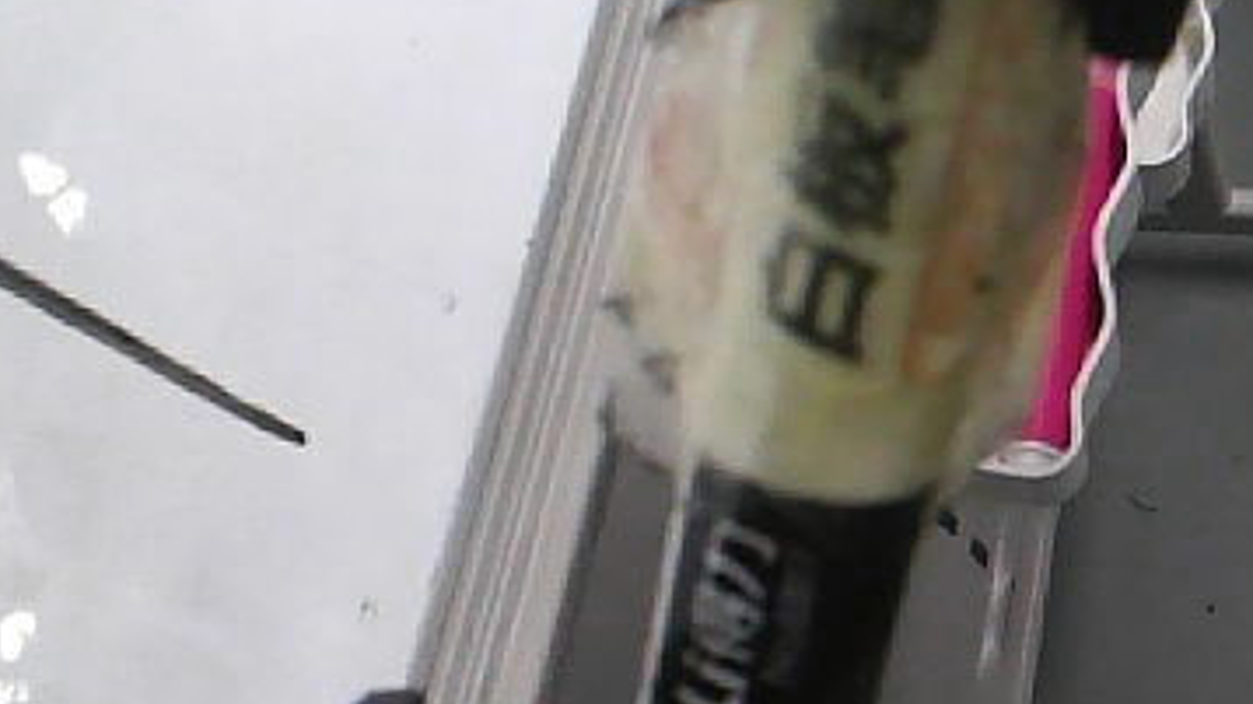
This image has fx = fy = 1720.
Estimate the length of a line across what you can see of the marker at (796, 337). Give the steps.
Physical size ≈ 2.3 cm
Edges: (631, 311), (1032, 376)
Apparent size = √((1032 − 631)² + (376 − 311)²) = 406 px
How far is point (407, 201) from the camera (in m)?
0.24
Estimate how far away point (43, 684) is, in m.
0.21
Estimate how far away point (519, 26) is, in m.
0.26
